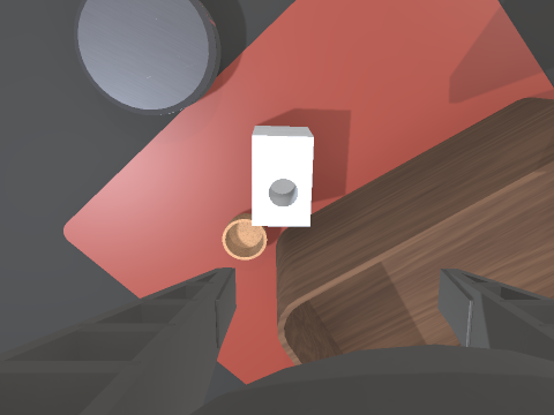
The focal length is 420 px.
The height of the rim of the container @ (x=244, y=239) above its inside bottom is 15 millimetres.
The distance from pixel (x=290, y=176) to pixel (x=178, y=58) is 101 millimetres.
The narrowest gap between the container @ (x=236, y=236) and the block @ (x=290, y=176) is 7 millimetres.
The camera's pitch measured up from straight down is 18°.
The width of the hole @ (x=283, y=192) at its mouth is 20 millimetres.
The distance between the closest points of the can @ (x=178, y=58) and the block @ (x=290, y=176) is 40 millimetres.
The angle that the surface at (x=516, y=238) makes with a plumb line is 90°.
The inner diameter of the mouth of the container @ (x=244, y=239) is 29 millimetres.
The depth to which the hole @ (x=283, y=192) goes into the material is 31 millimetres.
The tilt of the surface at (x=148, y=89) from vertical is 90°.
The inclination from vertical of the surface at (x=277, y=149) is 90°.
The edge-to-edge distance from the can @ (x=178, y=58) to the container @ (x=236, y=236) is 87 millimetres.
